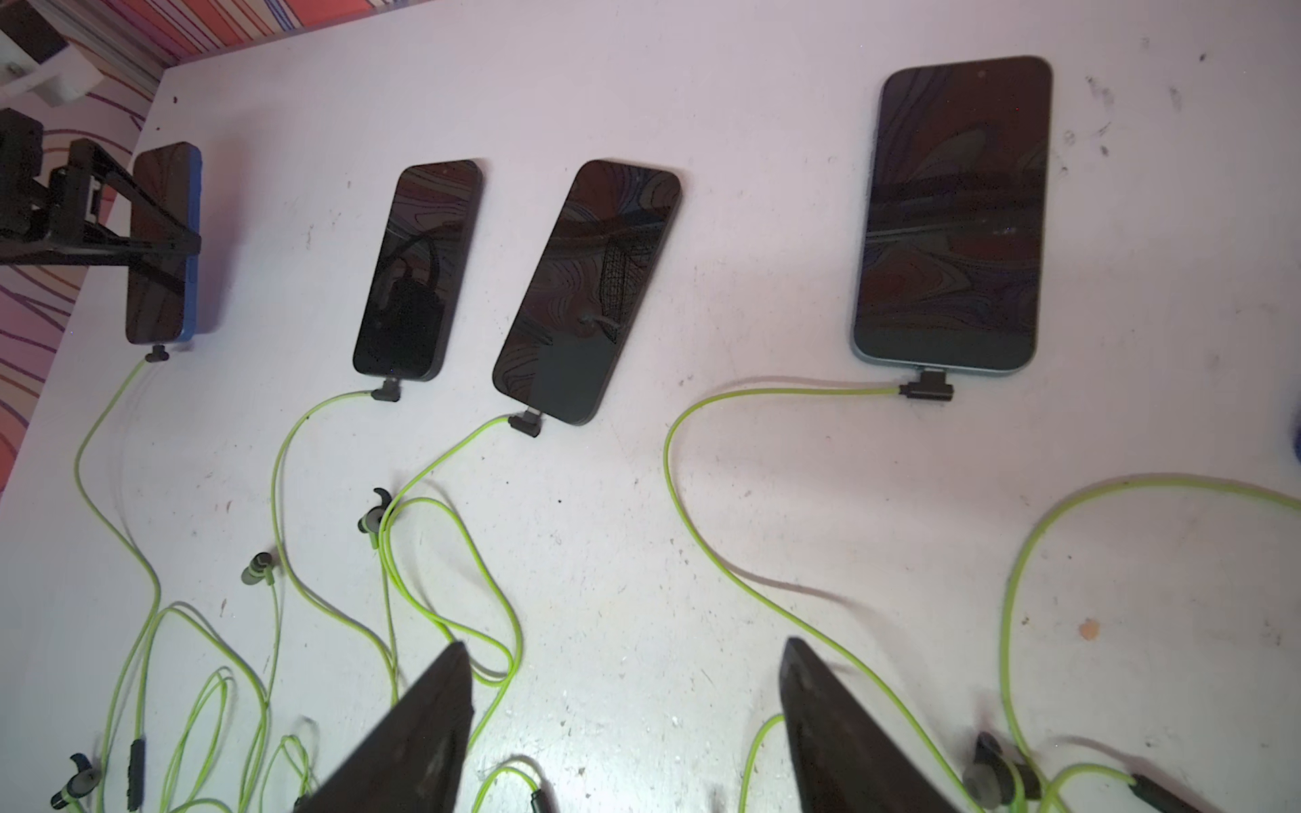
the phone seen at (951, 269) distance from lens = 21.1 cm.
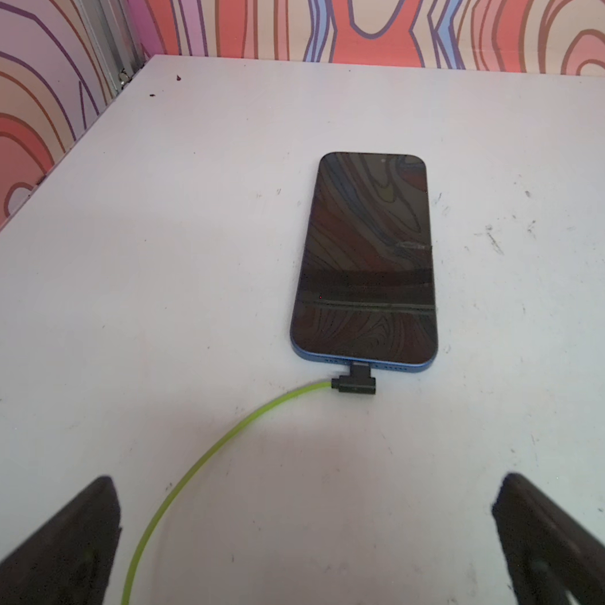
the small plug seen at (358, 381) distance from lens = 17.1 cm.
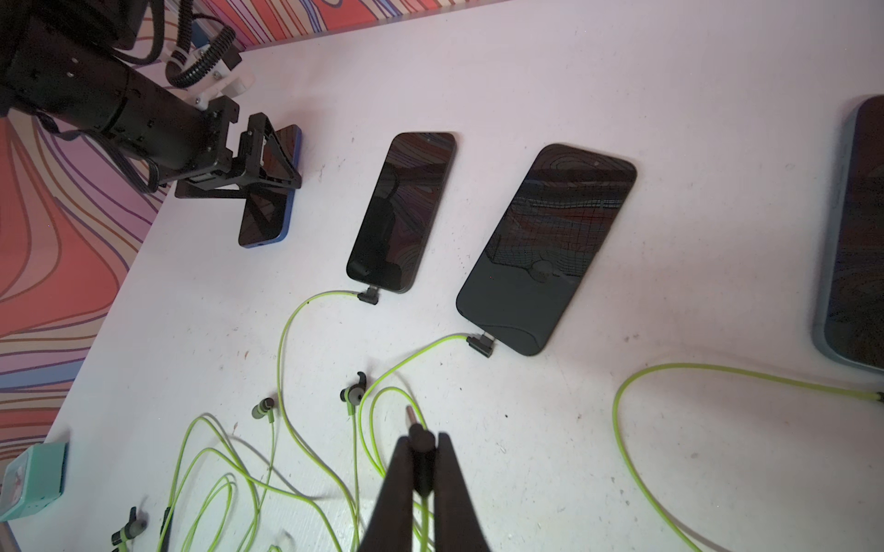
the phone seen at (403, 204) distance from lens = 29.2 cm.
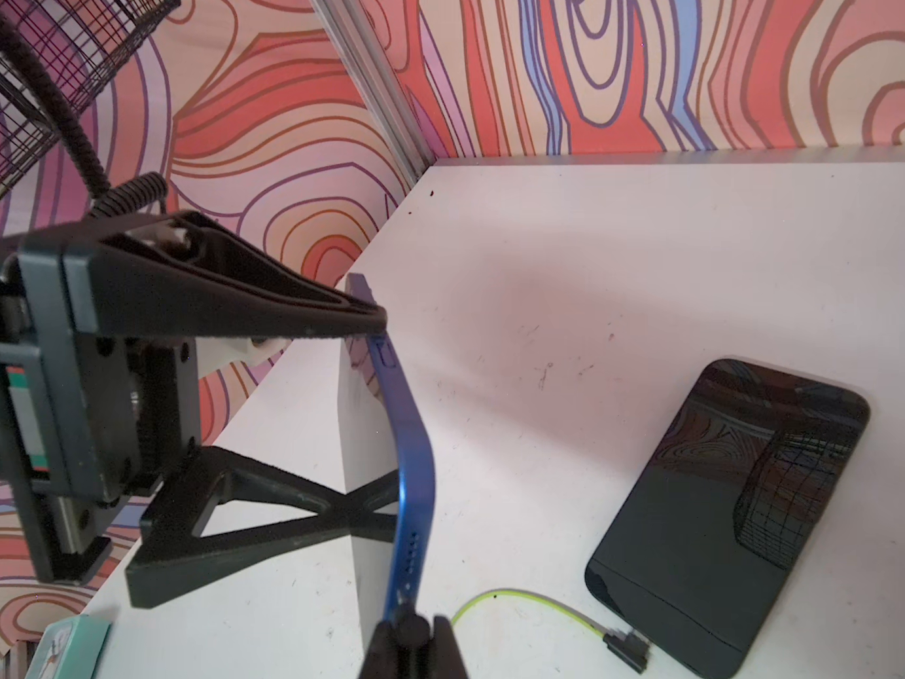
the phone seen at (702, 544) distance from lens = 21.9 cm.
